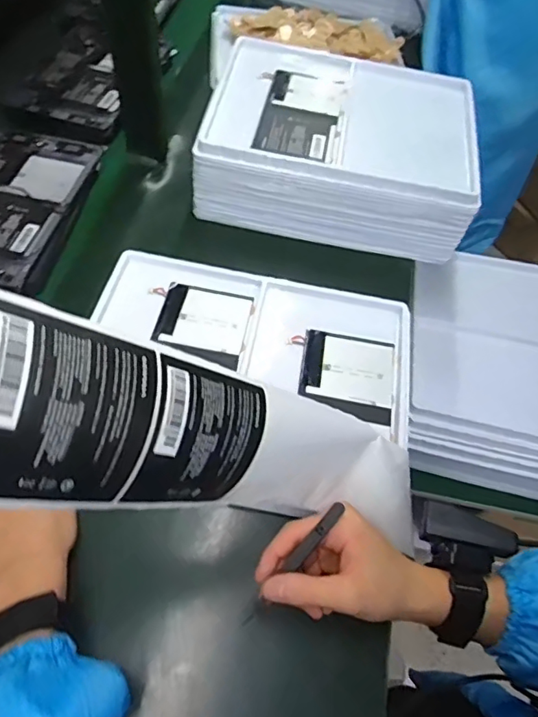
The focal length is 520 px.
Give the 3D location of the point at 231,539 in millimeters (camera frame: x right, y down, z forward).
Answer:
(-57, 269, 769)

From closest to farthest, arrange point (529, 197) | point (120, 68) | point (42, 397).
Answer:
point (42, 397) → point (120, 68) → point (529, 197)

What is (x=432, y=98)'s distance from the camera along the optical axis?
0.683m

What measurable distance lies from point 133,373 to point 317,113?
0.513m

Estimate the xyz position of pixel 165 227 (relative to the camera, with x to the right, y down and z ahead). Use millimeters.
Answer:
(-127, -160, 639)

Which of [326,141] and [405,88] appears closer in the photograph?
[326,141]

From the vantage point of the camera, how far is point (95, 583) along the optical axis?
679 mm

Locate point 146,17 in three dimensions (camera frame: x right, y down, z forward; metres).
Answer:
(-0.129, -0.357, 0.553)

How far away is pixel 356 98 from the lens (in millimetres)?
651

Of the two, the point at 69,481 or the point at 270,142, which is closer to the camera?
the point at 69,481

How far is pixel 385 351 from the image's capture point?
542 millimetres

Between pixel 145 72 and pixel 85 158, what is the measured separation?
5.68 inches

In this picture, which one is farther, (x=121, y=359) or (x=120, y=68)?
(x=120, y=68)

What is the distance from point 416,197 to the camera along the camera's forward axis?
58.9 cm

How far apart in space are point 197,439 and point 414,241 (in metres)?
0.460

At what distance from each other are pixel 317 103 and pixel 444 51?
0.426 meters

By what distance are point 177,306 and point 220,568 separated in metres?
0.421

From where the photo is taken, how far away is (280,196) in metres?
0.621

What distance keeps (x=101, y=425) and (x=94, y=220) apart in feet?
1.550

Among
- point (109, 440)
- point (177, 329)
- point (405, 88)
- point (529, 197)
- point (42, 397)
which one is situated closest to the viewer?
point (42, 397)

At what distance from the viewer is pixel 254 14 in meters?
0.896

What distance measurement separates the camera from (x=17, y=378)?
193 mm

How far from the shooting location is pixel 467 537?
1.326 ft
